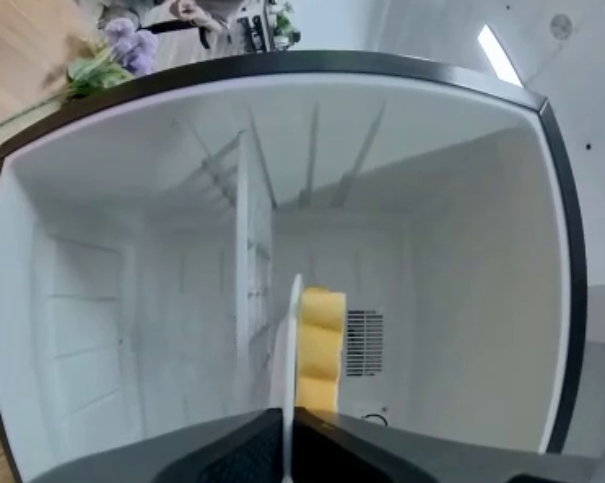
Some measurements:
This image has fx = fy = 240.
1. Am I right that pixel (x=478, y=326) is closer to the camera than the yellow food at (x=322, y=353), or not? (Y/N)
N
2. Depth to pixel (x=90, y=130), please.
12.9 cm
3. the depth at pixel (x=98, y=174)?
17.5 cm
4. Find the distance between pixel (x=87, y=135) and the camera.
13.1 cm
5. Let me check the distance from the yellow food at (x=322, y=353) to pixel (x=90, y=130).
20.0 cm
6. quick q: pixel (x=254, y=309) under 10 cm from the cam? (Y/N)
N
